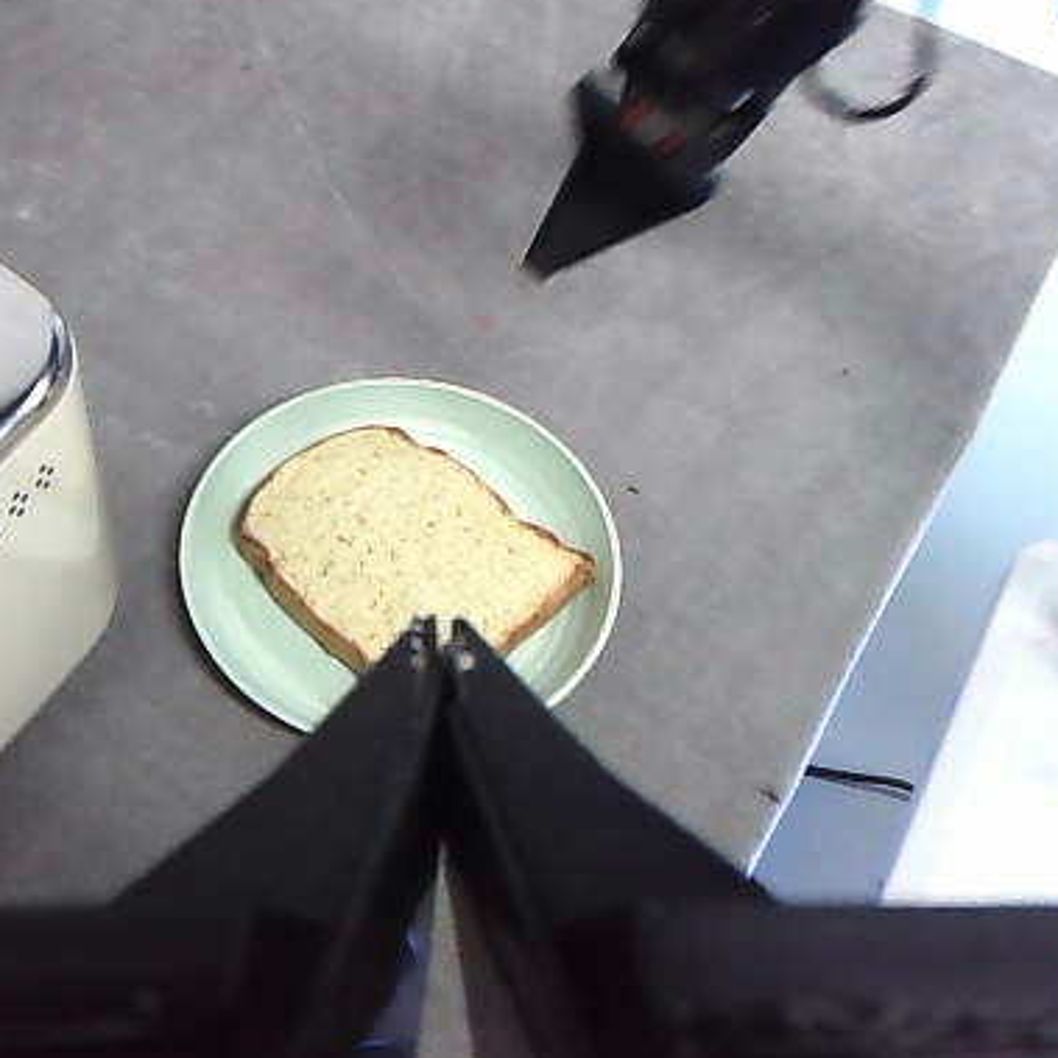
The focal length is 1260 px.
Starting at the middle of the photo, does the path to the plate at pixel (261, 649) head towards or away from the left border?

towards

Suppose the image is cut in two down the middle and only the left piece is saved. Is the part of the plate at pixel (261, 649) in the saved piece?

yes

